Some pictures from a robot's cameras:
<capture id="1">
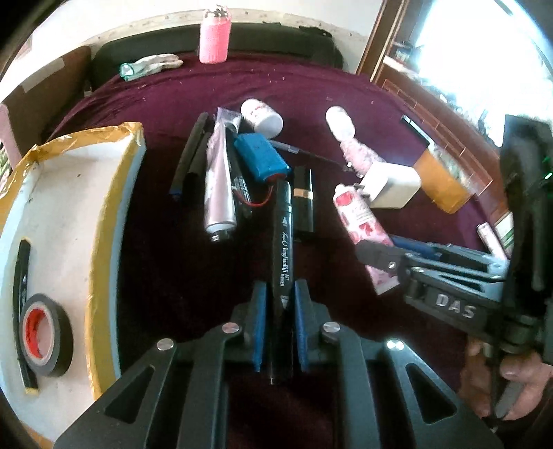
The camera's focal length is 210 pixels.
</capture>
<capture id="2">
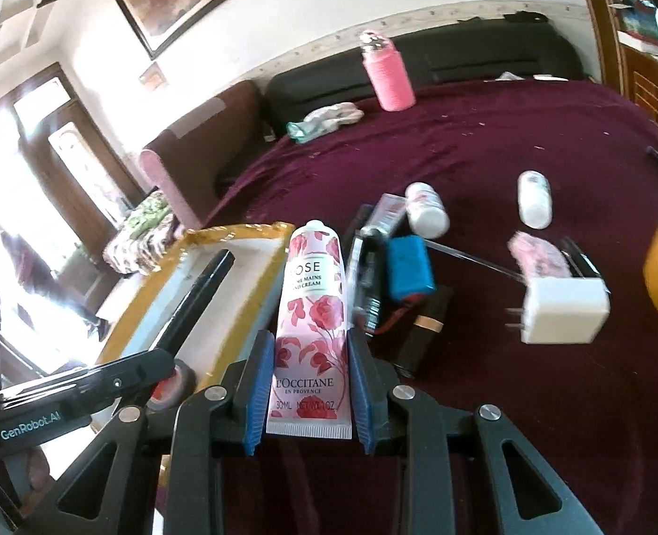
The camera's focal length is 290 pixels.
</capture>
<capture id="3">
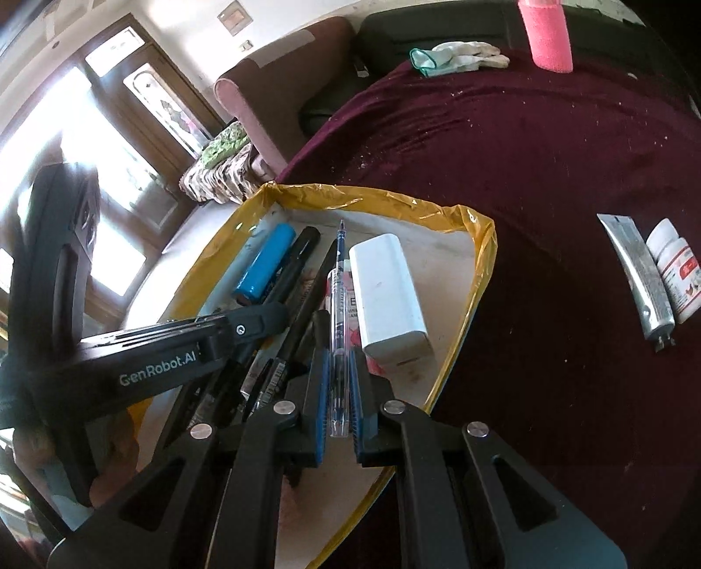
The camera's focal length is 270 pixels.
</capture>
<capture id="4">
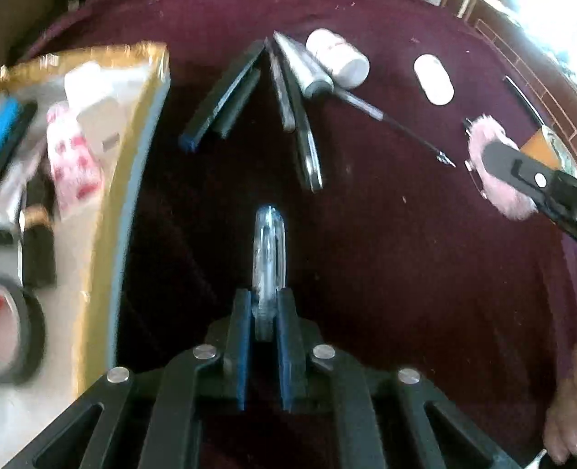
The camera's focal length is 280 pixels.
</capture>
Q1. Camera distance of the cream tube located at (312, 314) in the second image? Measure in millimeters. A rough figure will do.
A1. 116

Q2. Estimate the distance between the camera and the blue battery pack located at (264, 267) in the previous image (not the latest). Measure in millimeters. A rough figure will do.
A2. 189

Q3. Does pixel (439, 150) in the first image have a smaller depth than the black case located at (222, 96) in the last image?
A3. Nope.

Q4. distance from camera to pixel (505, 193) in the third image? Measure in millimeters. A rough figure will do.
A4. 164

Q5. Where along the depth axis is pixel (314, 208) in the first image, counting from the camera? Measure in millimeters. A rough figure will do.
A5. 170

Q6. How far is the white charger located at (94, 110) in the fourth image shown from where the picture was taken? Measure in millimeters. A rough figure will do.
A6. 115

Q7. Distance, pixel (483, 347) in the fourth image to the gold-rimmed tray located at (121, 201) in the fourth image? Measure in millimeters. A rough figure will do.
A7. 228

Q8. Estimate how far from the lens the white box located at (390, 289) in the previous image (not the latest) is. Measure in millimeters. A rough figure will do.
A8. 115

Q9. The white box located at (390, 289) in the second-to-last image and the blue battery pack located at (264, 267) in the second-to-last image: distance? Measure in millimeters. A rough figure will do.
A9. 106

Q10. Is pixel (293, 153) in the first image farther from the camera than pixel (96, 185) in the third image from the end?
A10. Nope.

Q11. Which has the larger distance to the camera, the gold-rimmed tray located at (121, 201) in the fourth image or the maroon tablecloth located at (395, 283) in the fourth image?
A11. maroon tablecloth

